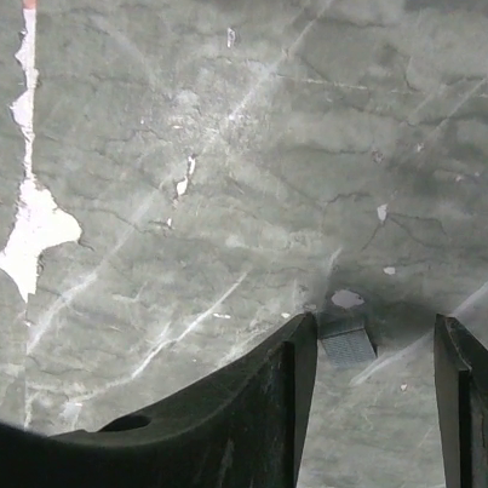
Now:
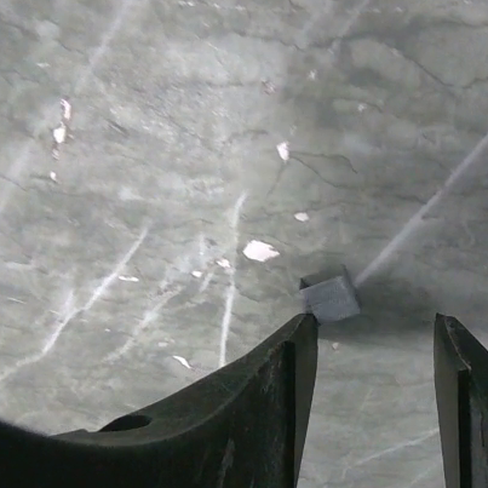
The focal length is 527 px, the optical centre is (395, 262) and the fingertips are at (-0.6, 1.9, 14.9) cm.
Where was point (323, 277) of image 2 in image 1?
[401, 325]
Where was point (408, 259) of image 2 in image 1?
[483, 314]
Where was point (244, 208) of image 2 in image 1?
[338, 260]
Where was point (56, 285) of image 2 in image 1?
[154, 317]
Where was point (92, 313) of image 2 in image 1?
[183, 344]
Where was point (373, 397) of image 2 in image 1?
[431, 436]
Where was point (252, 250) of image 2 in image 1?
[340, 297]
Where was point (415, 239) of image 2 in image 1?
out of view
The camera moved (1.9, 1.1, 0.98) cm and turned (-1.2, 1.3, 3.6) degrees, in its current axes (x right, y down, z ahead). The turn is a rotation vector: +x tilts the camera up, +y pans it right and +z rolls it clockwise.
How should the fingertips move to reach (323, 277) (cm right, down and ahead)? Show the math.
Same point in image 1: (401, 325)
Lens distortion: small
Corrected for the turn = (401, 325) rotated by (1.2, -1.3, -3.6) degrees = (393, 314)
Parallax in x = 393 - 323 = 70 px
Pixels from centre = 393 - 395 = -2 px
Depth = (focal length × move right - pixels from centre × move ahead) / parallax = (527 × 1.9 - (-2) × 0.98) / 70 = (1001.3 - (-1.96)) / 70 = 1003.26 / 70 = 14.3 cm
Right of the camera = (x - centre x) × depth / focal length = (323 - 395) × 14.3 / 527 = -2.0 cm
Down from the camera = (y - centre y) × depth / focal length = (277 - 262) × 14.3 / 527 = 0.4 cm
From the fingertips = (right, down, depth) - fingertips = (-2.0, 0.4, 14.3) - (-0.6, 1.9, 14.9) = (-1.4, -1.5, -0.6) cm
Would closing now pinch that exact spot? maybe
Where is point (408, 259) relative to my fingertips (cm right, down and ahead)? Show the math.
Same point in image 1: (483, 314)
Lens distortion: small
Corrected for the turn = (483, 314) rotated by (1.2, -1.3, -3.6) degrees = (473, 297)
Parallax in x = 473 - 408 = 65 px
Pixels from centre = 473 - 395 = 78 px
Depth = (focal length × move right - pixels from centre × move ahead) / parallax = (527 × 1.9 - 78 × 0.98) / 65 = (1001.3 - 76.44) / 65 = 924.86 / 65 = 14.2 cm
Right of the camera = (x - centre x) × depth / focal length = (408 - 395) × 14.2 / 527 = 0.4 cm
Down from the camera = (y - centre y) × depth / focal length = (259 - 262) × 14.2 / 527 = -0.1 cm
From the fingertips = (right, down, depth) - fingertips = (0.4, -0.1, 14.2) - (-0.6, 1.9, 14.9) = (1.0, -2.0, -0.7) cm
Would closing now pinch that exact spot? maybe
